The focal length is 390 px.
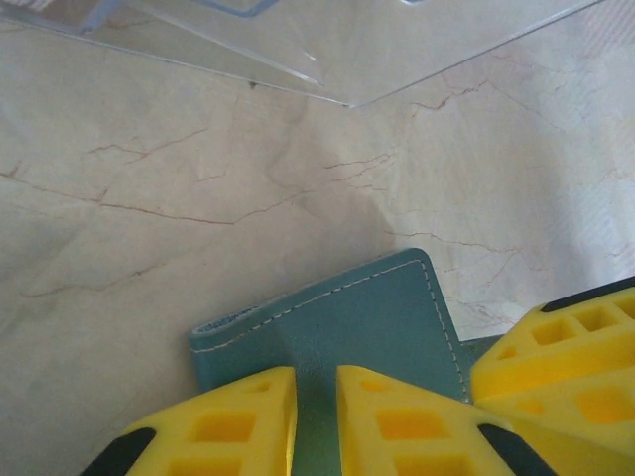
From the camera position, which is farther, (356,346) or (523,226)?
(523,226)

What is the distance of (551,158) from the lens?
23.6 cm

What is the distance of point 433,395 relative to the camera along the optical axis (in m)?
0.073

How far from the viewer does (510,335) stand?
118 mm

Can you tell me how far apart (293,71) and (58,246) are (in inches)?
3.02

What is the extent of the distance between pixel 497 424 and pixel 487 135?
15.6 centimetres

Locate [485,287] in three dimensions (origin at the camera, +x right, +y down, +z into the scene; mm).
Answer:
(78, 22, 175)

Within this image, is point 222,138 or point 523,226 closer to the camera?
point 222,138

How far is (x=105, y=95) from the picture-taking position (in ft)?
0.265

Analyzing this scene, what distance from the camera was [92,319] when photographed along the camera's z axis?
7.7cm

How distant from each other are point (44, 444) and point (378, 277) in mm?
86

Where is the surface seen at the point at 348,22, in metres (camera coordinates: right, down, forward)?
(0.012, -0.072, 0.129)

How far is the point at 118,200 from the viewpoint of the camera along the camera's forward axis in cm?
8.1

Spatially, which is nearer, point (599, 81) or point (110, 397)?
point (110, 397)

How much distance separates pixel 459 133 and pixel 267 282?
4.58 inches

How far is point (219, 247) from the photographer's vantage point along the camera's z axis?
95 millimetres

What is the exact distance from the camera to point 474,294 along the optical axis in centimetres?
16.9
